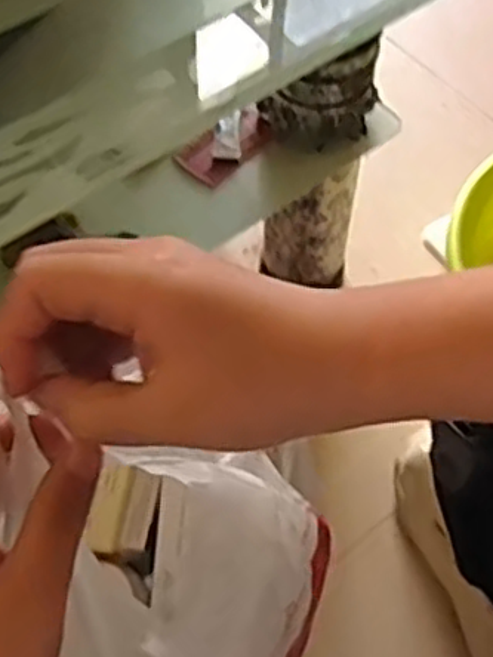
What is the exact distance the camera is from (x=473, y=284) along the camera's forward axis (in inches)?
11.53

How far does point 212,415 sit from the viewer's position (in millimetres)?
277

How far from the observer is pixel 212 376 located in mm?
271

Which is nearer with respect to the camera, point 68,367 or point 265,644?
point 68,367

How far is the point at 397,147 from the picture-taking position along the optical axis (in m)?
1.05

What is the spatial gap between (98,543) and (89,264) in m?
0.22

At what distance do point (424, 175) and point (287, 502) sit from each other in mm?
712

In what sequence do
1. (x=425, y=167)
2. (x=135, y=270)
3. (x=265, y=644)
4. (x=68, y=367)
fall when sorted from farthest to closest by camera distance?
(x=425, y=167), (x=265, y=644), (x=68, y=367), (x=135, y=270)

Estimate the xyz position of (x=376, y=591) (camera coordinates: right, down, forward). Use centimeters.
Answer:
(10.9, 22.0, 75.9)

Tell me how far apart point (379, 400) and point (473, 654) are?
20.55 inches

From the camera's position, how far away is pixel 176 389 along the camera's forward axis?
0.27m

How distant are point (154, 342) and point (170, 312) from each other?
10 mm

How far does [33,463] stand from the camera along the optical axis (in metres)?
0.33

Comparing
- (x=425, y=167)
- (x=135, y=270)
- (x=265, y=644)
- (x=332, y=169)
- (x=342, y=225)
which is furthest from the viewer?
(x=425, y=167)

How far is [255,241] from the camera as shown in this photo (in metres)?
0.94

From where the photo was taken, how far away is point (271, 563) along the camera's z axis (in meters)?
0.39

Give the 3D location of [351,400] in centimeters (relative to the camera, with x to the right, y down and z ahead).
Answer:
(3.4, 2.3, 28.9)

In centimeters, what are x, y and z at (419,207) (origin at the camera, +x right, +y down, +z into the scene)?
(20.3, -14.2, 104.5)

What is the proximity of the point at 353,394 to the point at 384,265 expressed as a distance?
66.5 cm

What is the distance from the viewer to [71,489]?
0.31 metres

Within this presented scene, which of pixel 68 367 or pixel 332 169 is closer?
pixel 68 367

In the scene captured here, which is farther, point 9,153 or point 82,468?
point 9,153

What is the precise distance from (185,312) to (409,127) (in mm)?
848
